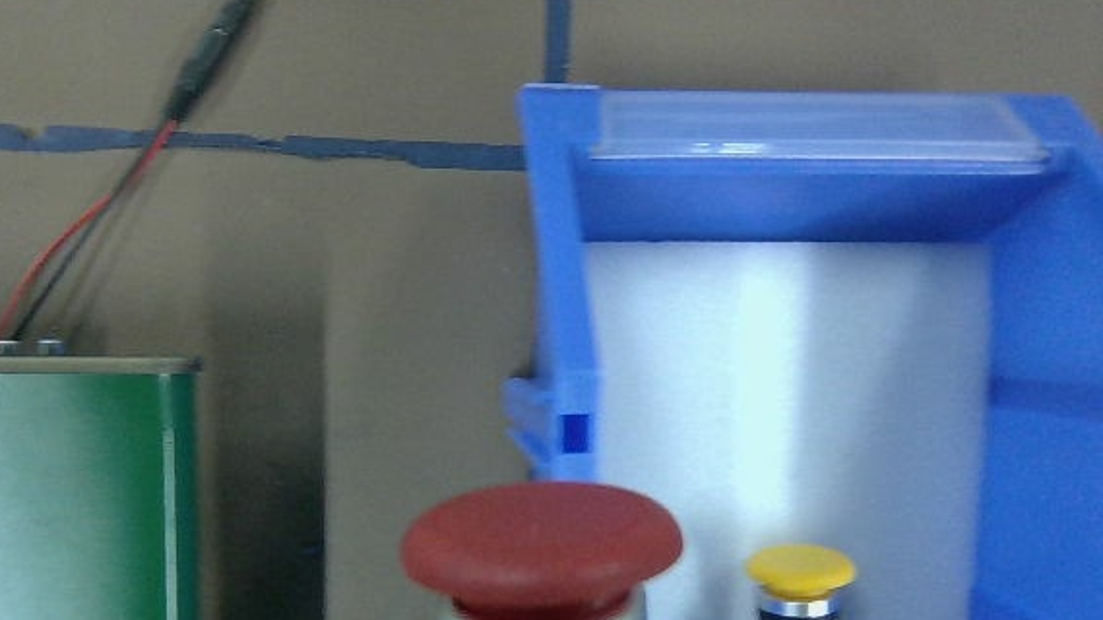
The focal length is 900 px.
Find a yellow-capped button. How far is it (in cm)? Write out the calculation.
Pixel: (795, 572)
Edges: (749, 573), (855, 573)
Size in pixels = 855 - 749 = 106 px
Physical size ≈ 3.7 cm
Distance = focal length * physical size / size in pixels = 900 * 3.7 / 106 = 31.4 cm
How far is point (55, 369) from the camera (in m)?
0.29
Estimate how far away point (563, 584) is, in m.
0.12
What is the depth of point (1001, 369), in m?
0.34
